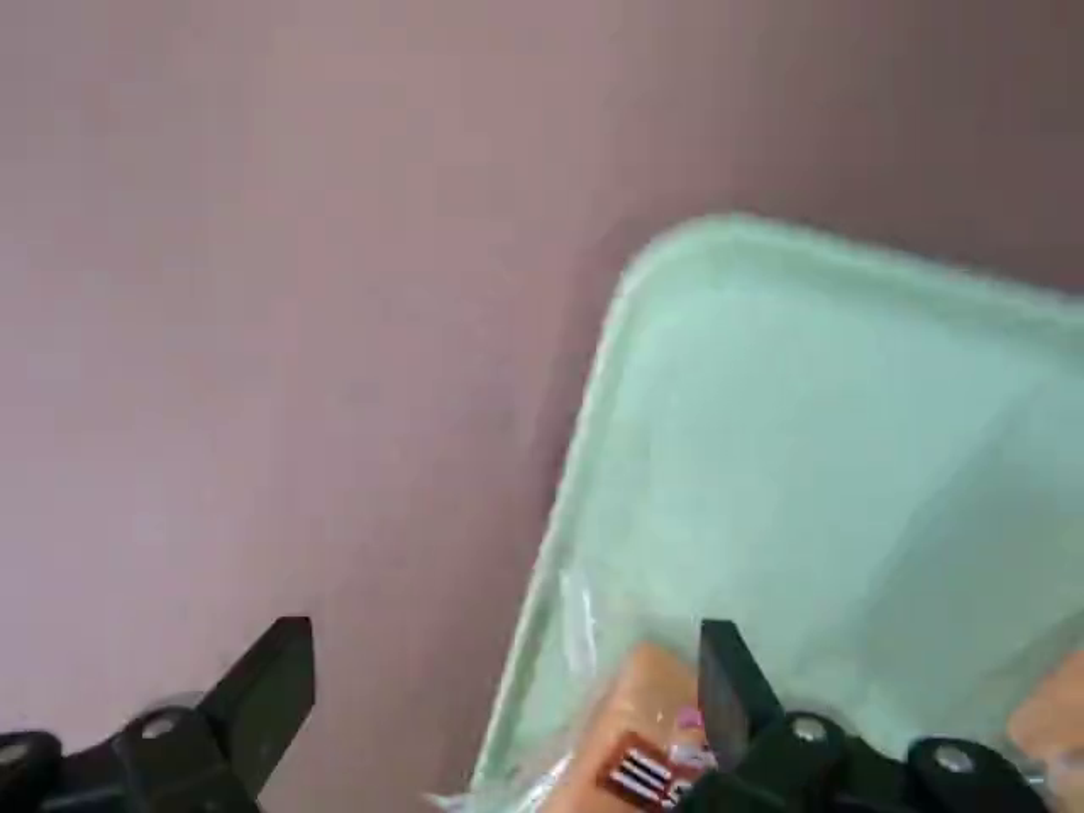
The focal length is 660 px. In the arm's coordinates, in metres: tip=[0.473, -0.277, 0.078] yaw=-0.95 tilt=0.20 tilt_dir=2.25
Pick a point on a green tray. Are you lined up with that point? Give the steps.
Green tray: at (825, 453)
Where the gripper would land: (568, 530)
Error right in the image: about 0.082 m
Error up in the image: about 0.031 m
Image right, in the arm's axes = (cos(yaw), sin(yaw)) = (cos(-0.95), sin(-0.95)) = (0.582, -0.813)
Image up, in the arm's axes = (-sin(yaw), cos(yaw)) = (0.813, 0.582)
Move = error right * image right + error up * image up = 0.082 * (0.582, -0.813) + 0.031 * (0.813, 0.582) = (0.073, -0.049) m
Target = tip + move = (0.473, -0.277) + (0.073, -0.049) = (0.546, -0.326) m
Distance to move = sqrt(0.073^2 + (-0.049)^2) = 0.088 m
Lined up (within 0.02 m)? 0.088 >= 0.02, so no
